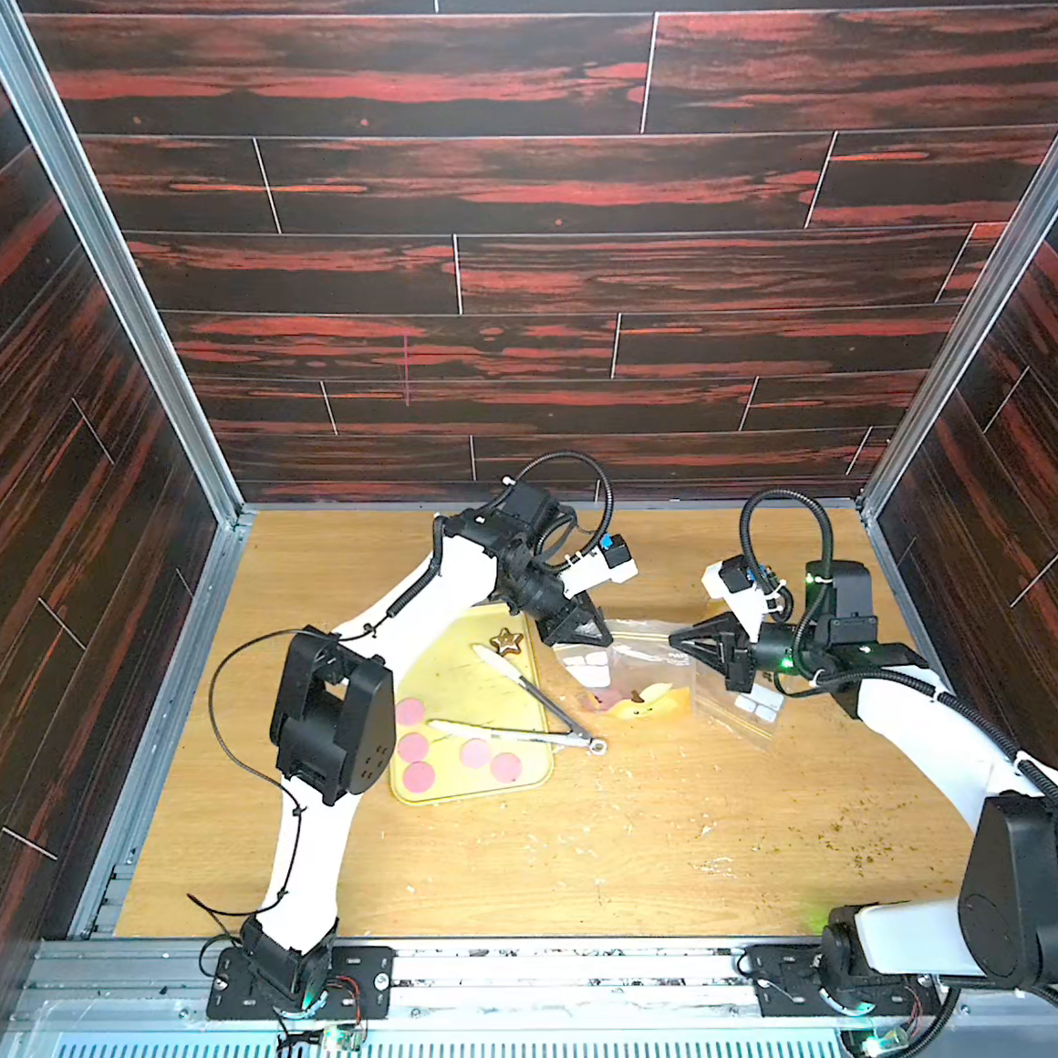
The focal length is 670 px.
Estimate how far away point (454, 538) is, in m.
0.669
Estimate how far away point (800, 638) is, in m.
0.700
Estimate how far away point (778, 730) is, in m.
0.942
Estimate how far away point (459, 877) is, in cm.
83.5
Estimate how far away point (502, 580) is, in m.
0.694
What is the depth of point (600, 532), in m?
0.762
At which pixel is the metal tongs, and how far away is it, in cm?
(570, 735), 91.0 cm
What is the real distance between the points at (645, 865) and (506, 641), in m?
0.365
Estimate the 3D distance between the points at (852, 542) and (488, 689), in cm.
69.8
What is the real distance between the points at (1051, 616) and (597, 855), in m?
0.638
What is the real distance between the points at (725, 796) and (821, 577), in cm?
36.2
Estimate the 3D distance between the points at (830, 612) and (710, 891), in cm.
38.4
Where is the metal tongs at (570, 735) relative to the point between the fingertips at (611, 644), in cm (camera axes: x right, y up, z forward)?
-4.7, -13.1, 6.3
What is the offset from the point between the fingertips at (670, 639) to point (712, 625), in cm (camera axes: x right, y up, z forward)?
3.9, 2.1, -4.2
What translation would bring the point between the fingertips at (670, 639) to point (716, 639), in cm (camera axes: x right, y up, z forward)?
4.0, 0.6, -5.6
